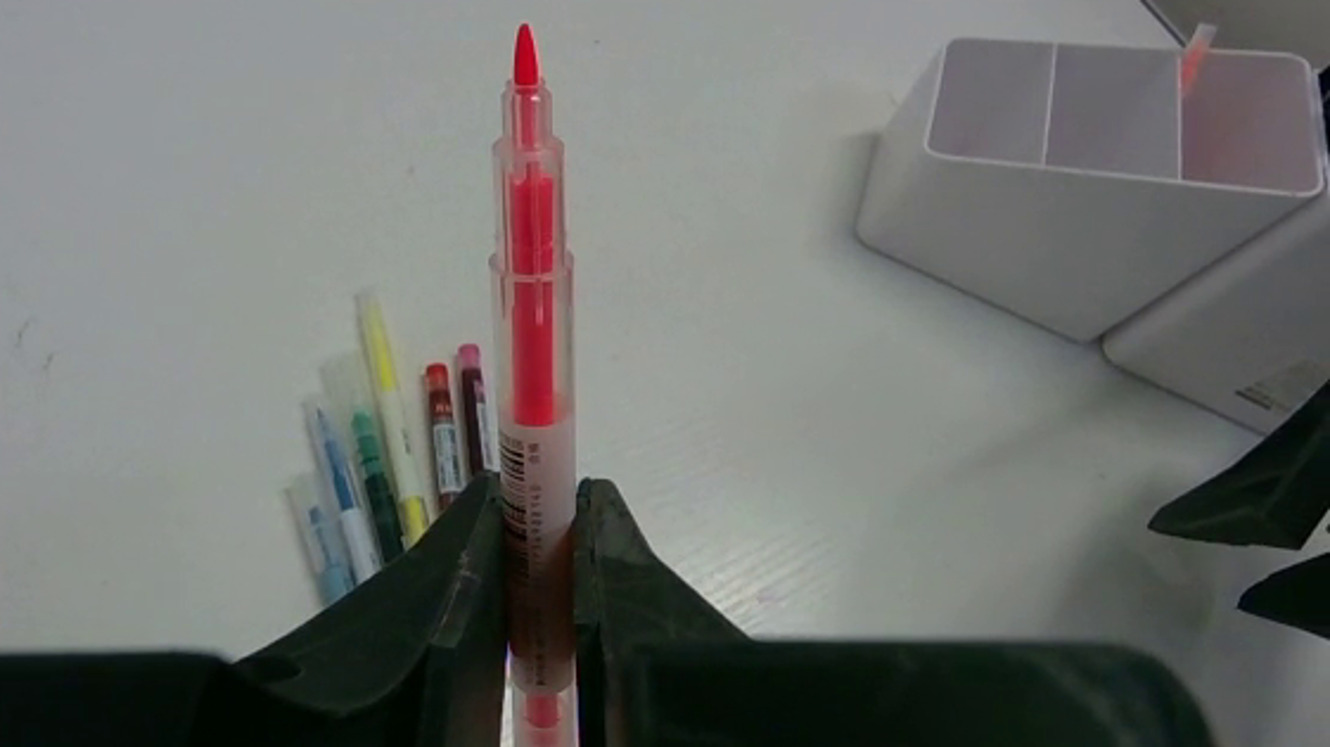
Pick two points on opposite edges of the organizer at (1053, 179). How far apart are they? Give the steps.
True size ~ 14.5 cm
Edge pixels: (1085, 340), (1099, 46)
Size in the image = sqrt((1099 - 1085)**2 + (340 - 46)**2) = 294 px
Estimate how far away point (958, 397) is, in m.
0.452
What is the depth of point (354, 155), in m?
0.434
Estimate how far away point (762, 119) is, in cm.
51.0
